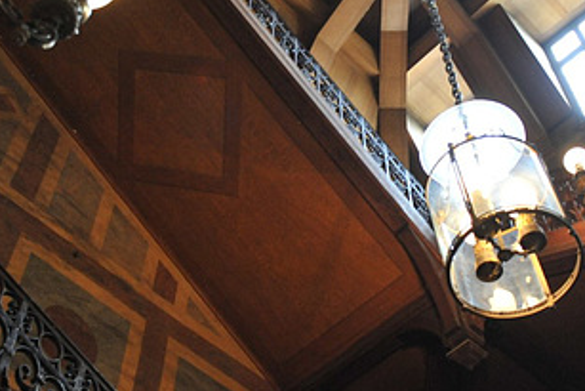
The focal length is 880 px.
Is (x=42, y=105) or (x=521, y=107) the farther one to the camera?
(x=521, y=107)

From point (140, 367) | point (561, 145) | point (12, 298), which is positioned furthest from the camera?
point (561, 145)

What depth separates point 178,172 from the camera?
23.3 feet

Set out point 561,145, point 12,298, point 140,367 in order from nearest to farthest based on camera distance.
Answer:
point 12,298 < point 140,367 < point 561,145

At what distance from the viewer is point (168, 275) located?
7.12 metres

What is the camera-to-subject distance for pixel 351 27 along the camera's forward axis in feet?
32.1

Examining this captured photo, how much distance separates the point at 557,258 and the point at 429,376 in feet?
5.04

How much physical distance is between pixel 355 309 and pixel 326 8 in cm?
473

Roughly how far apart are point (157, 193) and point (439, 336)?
8.26ft

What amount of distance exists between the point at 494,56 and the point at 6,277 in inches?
277

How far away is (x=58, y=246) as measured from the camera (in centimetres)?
635

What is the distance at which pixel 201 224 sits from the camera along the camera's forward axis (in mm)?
7110

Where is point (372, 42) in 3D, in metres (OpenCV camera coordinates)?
(0.99, -1.89, 10.75)

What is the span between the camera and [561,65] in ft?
33.3

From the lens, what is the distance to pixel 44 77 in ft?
23.8

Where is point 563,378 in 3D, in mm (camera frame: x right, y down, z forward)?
(2083, 1403, 6784)

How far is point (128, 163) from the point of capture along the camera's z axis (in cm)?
723

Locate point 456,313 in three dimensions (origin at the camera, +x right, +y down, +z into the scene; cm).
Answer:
(111, 80, 598)

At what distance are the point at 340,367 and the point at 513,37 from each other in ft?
16.1

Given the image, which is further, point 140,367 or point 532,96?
point 532,96

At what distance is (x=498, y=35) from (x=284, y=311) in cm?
479

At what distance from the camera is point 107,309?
6339mm
